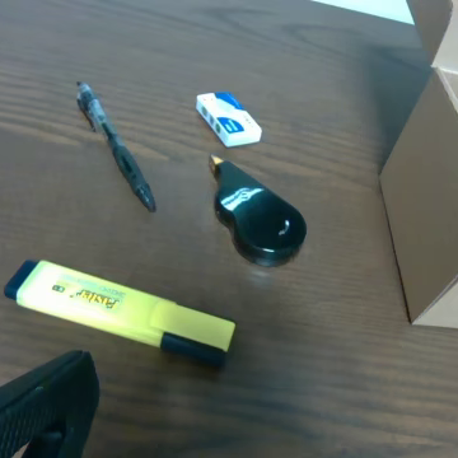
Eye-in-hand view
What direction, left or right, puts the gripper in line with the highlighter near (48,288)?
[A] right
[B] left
B
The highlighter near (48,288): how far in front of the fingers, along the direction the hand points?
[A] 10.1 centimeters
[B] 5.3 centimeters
A
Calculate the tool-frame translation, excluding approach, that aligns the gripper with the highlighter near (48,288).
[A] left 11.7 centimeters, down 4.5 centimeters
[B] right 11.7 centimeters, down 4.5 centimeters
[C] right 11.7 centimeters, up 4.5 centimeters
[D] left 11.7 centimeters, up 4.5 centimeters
A
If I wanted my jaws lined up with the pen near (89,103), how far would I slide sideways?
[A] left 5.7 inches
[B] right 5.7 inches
A
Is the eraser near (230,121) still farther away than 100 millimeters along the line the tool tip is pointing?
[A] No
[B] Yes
B
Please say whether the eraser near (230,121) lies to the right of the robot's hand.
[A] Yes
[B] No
B
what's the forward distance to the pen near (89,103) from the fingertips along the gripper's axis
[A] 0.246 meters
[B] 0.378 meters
A
